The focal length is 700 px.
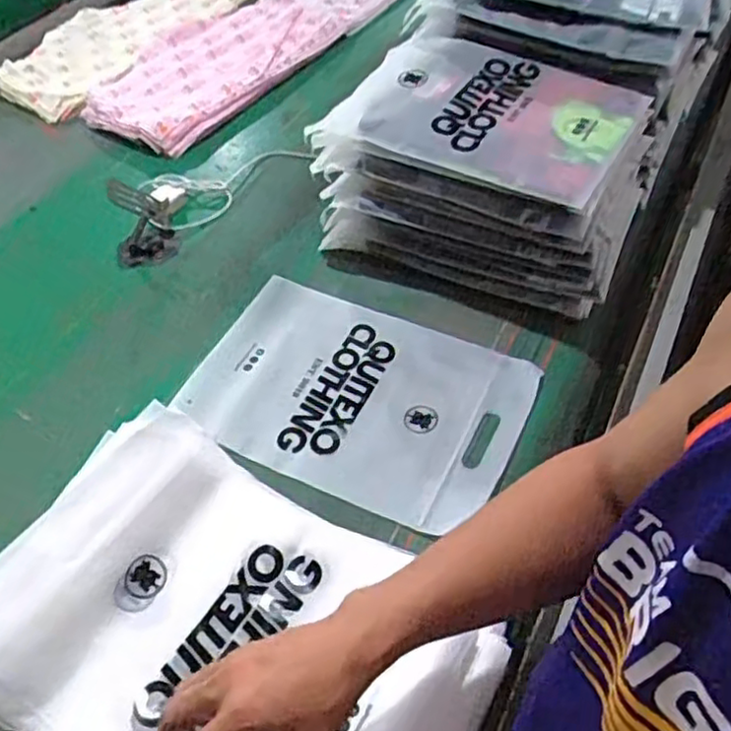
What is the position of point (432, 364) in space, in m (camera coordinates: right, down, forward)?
(0.078, -0.002, 0.803)

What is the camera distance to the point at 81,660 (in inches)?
22.19

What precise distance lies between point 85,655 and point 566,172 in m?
0.648

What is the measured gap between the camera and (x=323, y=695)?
42.7 cm

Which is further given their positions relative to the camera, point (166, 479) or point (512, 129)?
point (512, 129)

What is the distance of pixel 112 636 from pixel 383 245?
0.536 m

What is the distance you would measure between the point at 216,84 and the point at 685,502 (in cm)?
108.0

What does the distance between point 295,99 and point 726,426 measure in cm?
102.0

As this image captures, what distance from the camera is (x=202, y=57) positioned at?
4.069ft

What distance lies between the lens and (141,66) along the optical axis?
1223mm

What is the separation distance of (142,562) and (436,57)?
27.14 inches

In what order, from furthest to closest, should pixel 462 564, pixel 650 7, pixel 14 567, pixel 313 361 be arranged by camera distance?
pixel 650 7, pixel 313 361, pixel 14 567, pixel 462 564

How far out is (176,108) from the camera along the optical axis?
1.129 m

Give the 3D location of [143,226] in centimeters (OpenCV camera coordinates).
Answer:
(-30.0, -18.8, 94.1)

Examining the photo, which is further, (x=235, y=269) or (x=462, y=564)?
(x=235, y=269)

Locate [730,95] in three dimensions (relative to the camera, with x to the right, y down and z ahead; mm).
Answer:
(571, -423, 1090)

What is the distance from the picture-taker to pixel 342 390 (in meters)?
0.779

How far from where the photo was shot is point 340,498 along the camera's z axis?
691mm

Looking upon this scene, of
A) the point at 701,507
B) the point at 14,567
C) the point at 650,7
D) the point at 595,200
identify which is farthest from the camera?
the point at 650,7

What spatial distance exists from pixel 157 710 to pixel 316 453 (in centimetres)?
28.0

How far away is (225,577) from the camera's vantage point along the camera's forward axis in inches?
24.47

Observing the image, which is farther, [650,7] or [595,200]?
[650,7]

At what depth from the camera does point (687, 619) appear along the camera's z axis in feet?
0.962
